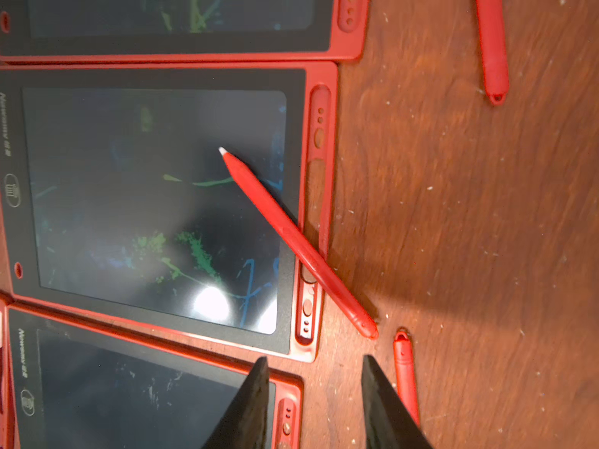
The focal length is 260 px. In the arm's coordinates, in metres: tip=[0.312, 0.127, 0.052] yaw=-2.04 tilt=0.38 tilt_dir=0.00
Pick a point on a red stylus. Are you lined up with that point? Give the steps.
Red stylus: pixel (242, 174)
Where the gripper would land: (335, 319)
Gap right in the image ~ -0.048 m
Gap up in the image ~ 0.070 m
Image right, in the arm's axes = (cos(yaw), sin(yaw)) = (cos(-2.04), sin(-2.04)) = (-0.452, -0.892)
Image up, in the arm's axes = (-sin(yaw), cos(yaw)) = (0.892, -0.452)
Move = gap right * image right + gap up * image up = -0.048 * (-0.452, -0.892) + 0.070 * (0.892, -0.452) = (0.084, 0.011) m
Goal = tip + move = (0.312, 0.127) + (0.084, 0.011) = (0.396, 0.138) m
Length of the move = sqrt(0.084**2 + 0.011**2) = 0.085 m
Lined up (within 0.02 m)? 0.085 >= 0.02, so no
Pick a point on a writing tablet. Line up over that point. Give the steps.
Writing tablet: pixel (119, 396)
Where the gripper would land: (335, 319)
Gap right in the image ~ -0.144 m
Gap up in the image ~ -0.065 m
Image right, in the arm's axes = (cos(yaw), sin(yaw)) = (cos(-2.04), sin(-2.04)) = (-0.452, -0.892)
Image up, in the arm's axes = (-sin(yaw), cos(yaw)) = (0.892, -0.452)
Move = gap right * image right + gap up * image up = -0.144 * (-0.452, -0.892) + (-0.065) * (0.892, -0.452) = (0.007, 0.158) m
Goal = tip + move = (0.312, 0.127) + (0.007, 0.158) = (0.319, 0.285) m
Length of the move = sqrt(0.007**2 + 0.158**2) = 0.158 m
Lined up before moving (within 0.02 m)? 0.158 >= 0.02, so no
